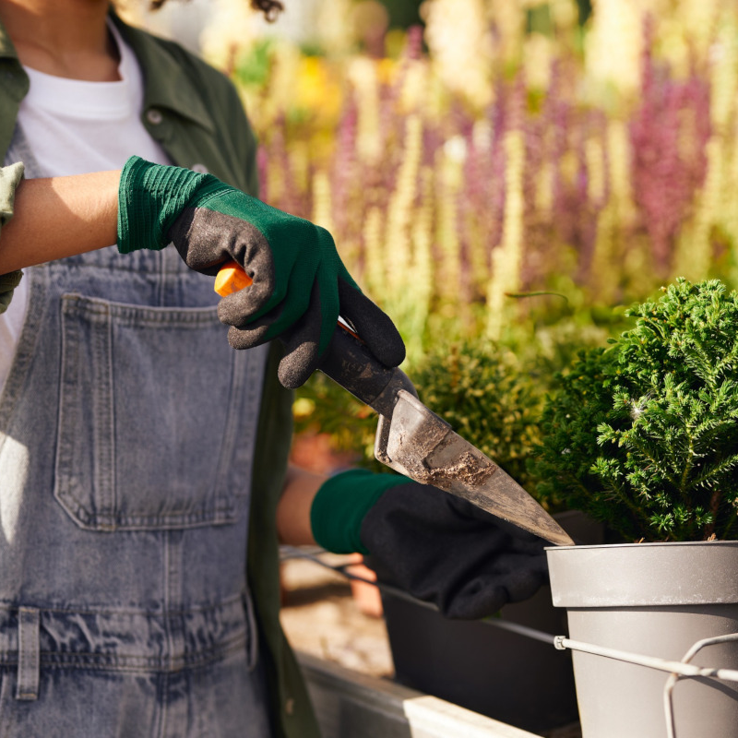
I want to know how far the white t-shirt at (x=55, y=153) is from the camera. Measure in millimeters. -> 1011 millimeters
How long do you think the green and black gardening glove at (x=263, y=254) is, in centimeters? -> 20.8 centimeters
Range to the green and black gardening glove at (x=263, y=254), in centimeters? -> 79.1 centimeters
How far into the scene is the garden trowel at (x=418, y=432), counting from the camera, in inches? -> 32.5 inches
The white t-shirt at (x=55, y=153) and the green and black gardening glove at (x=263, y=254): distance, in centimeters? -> 29.9 centimeters
